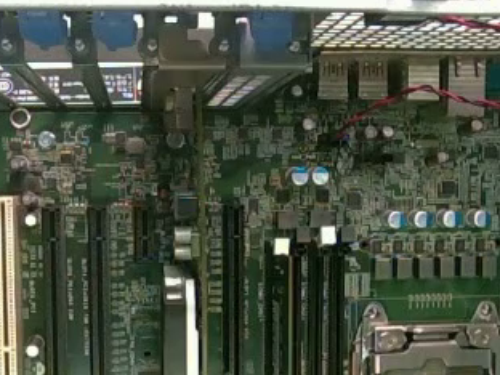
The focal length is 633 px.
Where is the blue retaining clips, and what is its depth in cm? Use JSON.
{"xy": [40, 29], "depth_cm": 16.6}
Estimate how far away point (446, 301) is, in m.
0.302
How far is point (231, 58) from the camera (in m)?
0.181
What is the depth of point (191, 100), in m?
0.230
